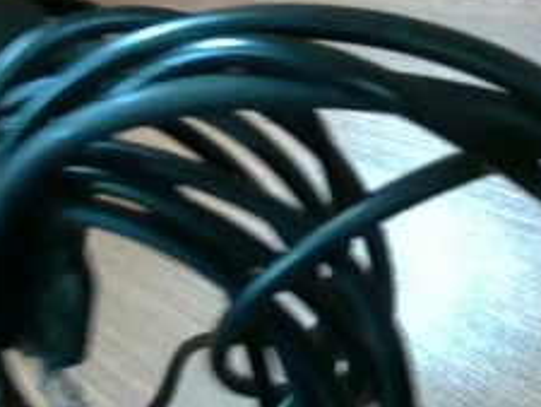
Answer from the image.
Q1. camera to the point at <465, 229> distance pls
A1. 36.5 centimeters

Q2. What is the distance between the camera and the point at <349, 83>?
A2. 9.5 centimeters

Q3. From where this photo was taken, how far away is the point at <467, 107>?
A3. 9.5 centimeters

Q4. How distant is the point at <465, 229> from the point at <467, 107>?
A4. 28.0 centimeters

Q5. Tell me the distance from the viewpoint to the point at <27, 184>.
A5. 10.4 centimeters

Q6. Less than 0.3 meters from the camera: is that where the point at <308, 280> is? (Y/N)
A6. Y

